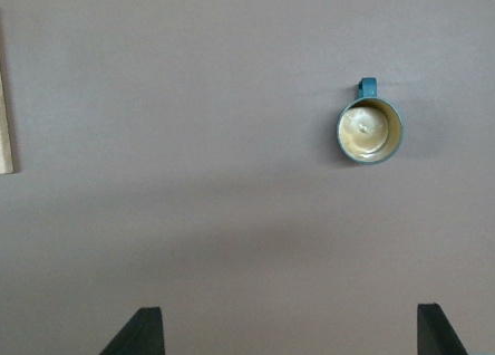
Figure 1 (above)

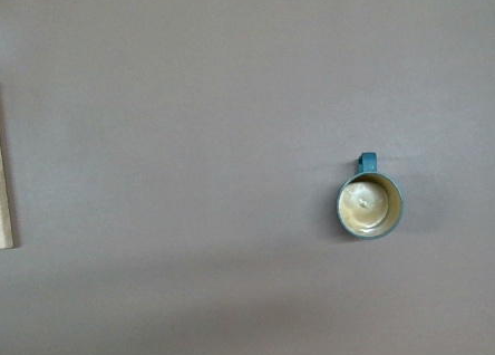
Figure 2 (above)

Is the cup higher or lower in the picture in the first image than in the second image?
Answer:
Higher.
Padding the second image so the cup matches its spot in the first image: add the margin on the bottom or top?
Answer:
Bottom.
